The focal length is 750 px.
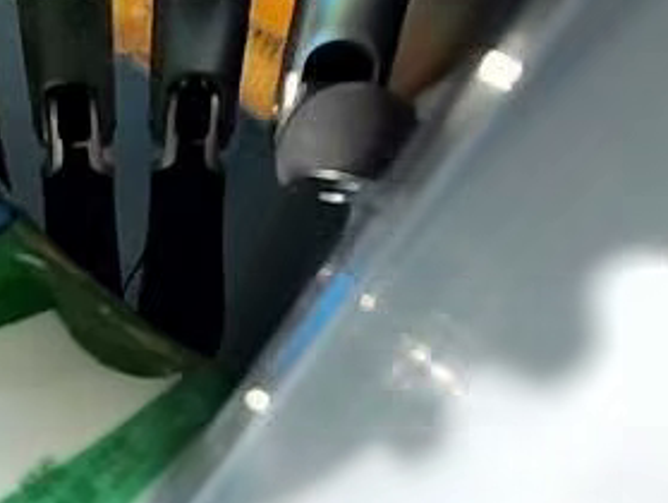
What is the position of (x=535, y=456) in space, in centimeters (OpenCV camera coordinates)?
(2.3, 2.4, 9.9)

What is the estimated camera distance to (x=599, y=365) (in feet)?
0.323

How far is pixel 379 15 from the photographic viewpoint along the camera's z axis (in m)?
0.103

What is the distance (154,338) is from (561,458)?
0.051 m

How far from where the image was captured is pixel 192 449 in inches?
3.27

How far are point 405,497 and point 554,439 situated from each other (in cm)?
1.9

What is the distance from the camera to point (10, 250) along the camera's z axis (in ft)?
0.278

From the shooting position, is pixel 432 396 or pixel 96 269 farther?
pixel 96 269

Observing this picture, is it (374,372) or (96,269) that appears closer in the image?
(374,372)

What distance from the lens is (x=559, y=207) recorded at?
9.4 cm

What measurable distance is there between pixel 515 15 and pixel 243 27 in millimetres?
41

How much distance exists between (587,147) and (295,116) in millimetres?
34

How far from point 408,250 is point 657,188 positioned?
0.092ft

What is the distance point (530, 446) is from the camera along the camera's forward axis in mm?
98

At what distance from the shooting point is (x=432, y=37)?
0.111 m

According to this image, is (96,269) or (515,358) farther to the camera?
(96,269)

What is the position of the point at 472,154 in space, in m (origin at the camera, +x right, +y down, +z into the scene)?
(0.015, -0.011, 0.092)

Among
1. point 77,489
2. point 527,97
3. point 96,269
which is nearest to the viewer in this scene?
point 77,489

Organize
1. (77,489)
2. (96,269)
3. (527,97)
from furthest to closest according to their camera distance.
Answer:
(96,269) > (527,97) > (77,489)

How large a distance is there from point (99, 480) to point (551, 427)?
0.177 ft

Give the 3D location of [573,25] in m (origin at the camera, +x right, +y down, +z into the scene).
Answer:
(0.025, -0.025, 0.095)

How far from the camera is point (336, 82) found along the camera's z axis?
0.105 metres

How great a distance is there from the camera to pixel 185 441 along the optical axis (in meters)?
0.082
